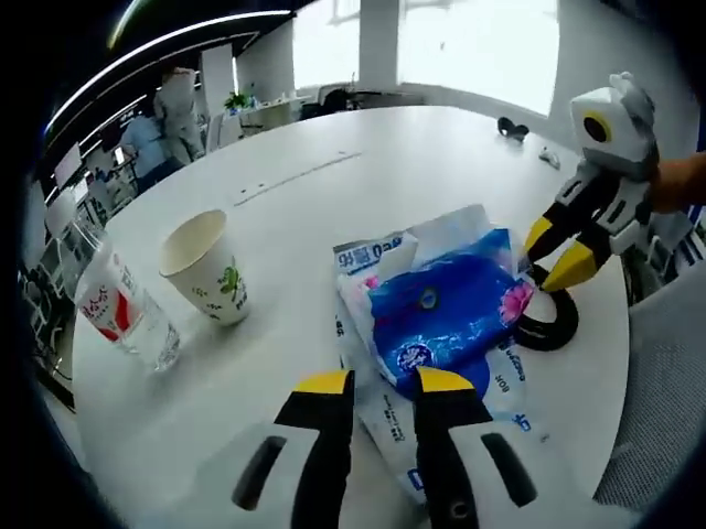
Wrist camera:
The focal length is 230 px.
Pick the nearer of the paper cup near x=203, y=265 and the blue tissue pack near x=442, y=313. Answer: The paper cup
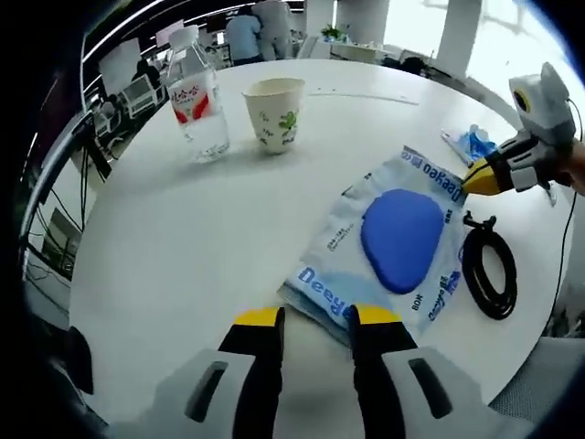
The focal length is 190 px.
Pick the nearer of pixel x=198, y=348 and the paper cup near x=273, y=112. Answer: Pixel x=198, y=348
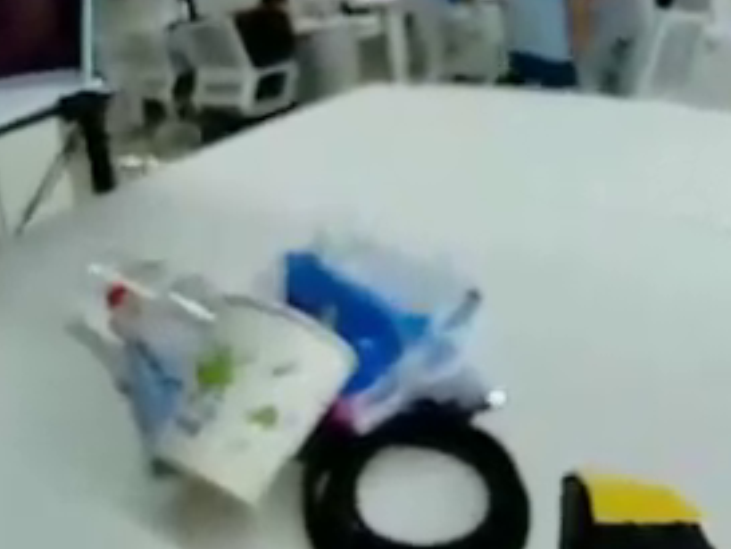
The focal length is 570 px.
Pick the nearer of pixel x=186, y=333 and pixel x=298, y=429. Answer: Pixel x=298, y=429
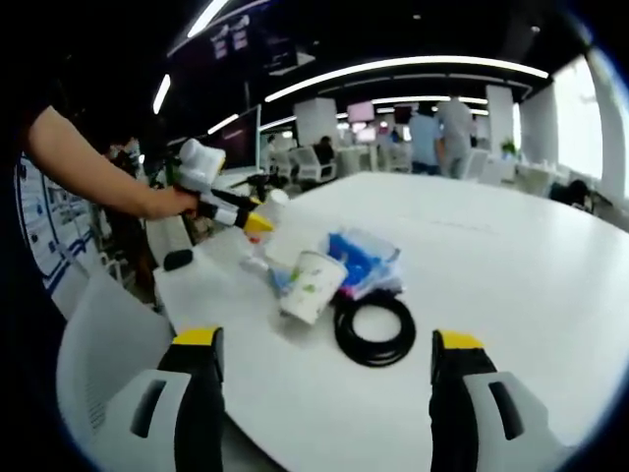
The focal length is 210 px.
Pick the nearer of pixel x=472, y=310 and pixel x=400, y=216. Answer: Pixel x=472, y=310
